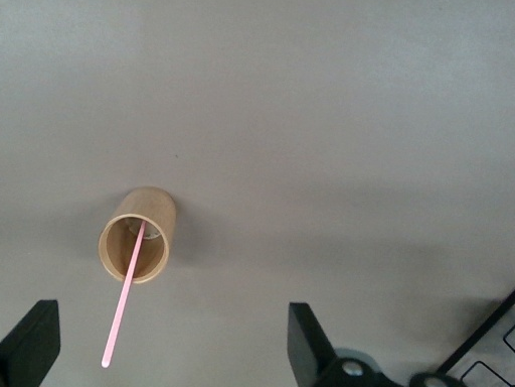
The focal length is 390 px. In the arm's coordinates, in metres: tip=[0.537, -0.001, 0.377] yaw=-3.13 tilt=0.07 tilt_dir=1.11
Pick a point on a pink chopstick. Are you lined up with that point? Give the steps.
Pink chopstick: pixel (108, 354)
Spot straight below the gripper: (201, 164)
Error right in the picture ≈ -0.086 m
Error up in the picture ≈ -0.148 m
Picture right, in the arm's axes = (cos(yaw), sin(yaw)) = (cos(-3.13), sin(-3.13)) = (-1.000, -0.012)
Picture up, in the arm's axes = (-sin(yaw), cos(yaw)) = (0.012, -1.000)
Move = error right × picture right + error up × picture up = -0.086 × (-1.000, -0.012) + (-0.148) × (0.012, -1.000) = (0.084, 0.149) m
New position = tip + move = (0.537, -0.001) + (0.084, 0.149) = (0.621, 0.148) m
Length of the move = √(0.084² + 0.149²) = 0.171 m
Lined up (within 0.02 m)? 0.171 ≥ 0.02, so no
